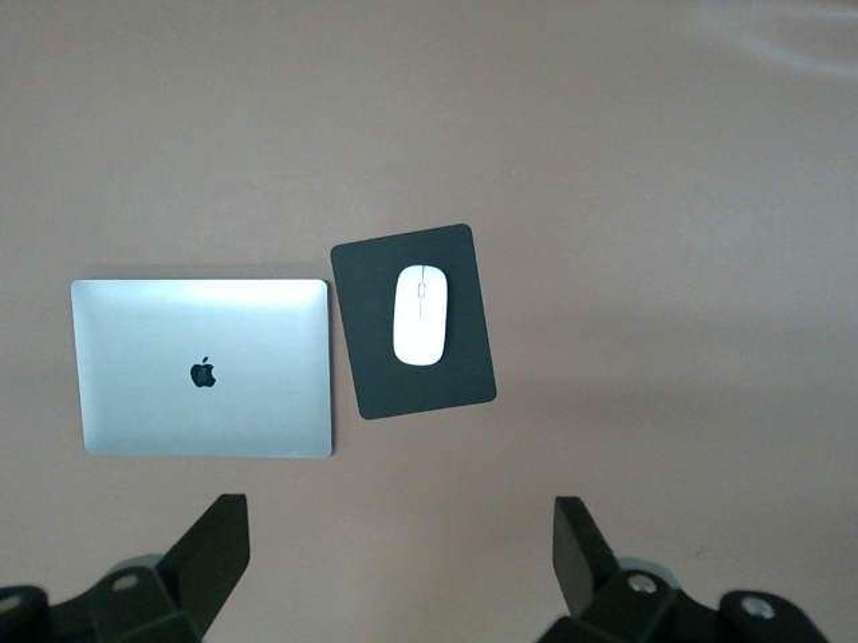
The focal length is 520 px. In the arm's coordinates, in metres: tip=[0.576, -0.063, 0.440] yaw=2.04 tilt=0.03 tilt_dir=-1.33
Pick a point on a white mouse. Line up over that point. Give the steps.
White mouse: at (421, 284)
Going straight down, the gripper lands at: (435, 350)
Gap right in the picture ≈ -0.014 m
Gap up in the picture ≈ 0.076 m
Picture right, in the arm's axes = (cos(yaw), sin(yaw)) = (cos(2.04), sin(2.04)) = (-0.452, 0.892)
Picture up, in the arm's axes = (-sin(yaw), cos(yaw)) = (-0.892, -0.452)
Move = gap right × picture right + gap up × picture up = -0.014 × (-0.452, 0.892) + 0.076 × (-0.892, -0.452) = (-0.061, -0.047) m
Target = tip + move = (0.576, -0.063) + (-0.061, -0.047) = (0.515, -0.110) m
Length of the move = √((-0.061)² + (-0.047)²) = 0.077 m
Lined up to begin with (within 0.02 m)? 0.077 ≥ 0.02, so no
